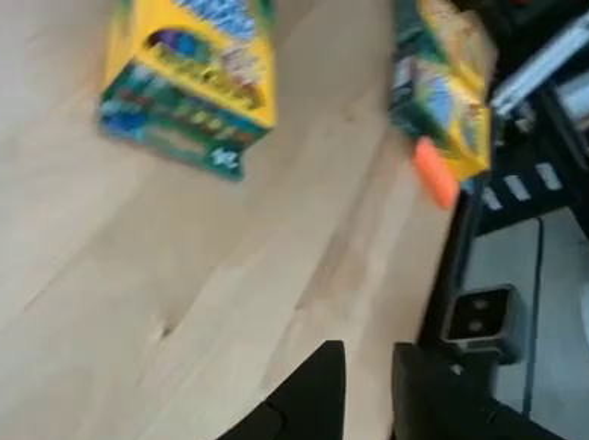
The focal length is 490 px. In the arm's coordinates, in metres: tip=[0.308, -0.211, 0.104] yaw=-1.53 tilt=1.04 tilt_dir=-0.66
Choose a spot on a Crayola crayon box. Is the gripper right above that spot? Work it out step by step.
Crayola crayon box: at (188, 96)
Spot straight below the gripper: (125, 404)
Offset right in the image ≈ -0.005 m (measured in the arm's xy plane; from this camera angle, the point appears right of the landing spot)
Offset up in the image ≈ 0.124 m
Image right, in the arm's axes = (cos(yaw), sin(yaw)) = (cos(-1.53), sin(-1.53)) = (0.041, -0.999)
Image up, in the arm's axes = (-sin(yaw), cos(yaw)) = (0.999, 0.041)
Move = offset right · image right + offset up · image up = -0.005 · (0.041, -0.999) + 0.124 · (0.999, 0.041) = (0.124, 0.010) m
New position = tip + move = (0.308, -0.211) + (0.124, 0.010) = (0.432, -0.201) m
Distance to move = √(0.124² + 0.010²) = 0.124 m
Lined up (within 0.02 m)? 0.124 ≥ 0.02, so no
